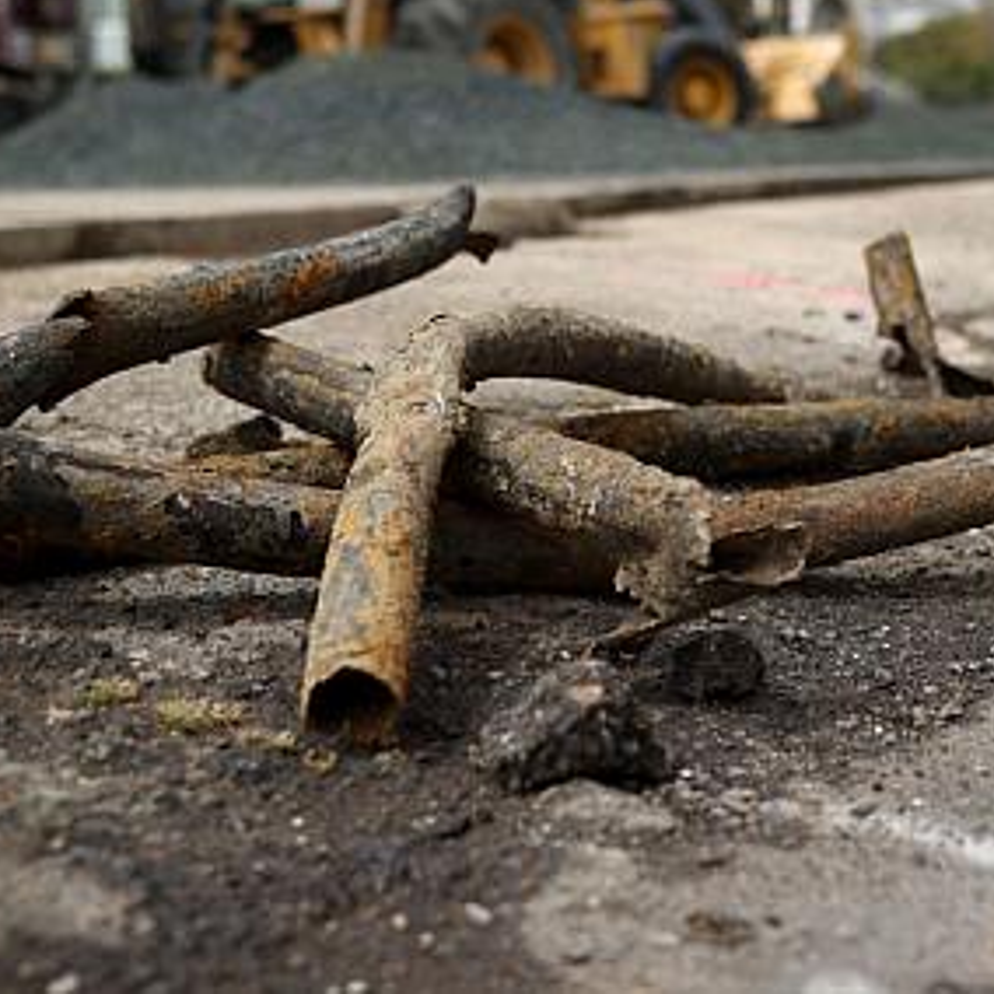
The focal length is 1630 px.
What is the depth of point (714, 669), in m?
2.180
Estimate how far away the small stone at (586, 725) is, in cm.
192.4
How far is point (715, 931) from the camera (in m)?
1.678
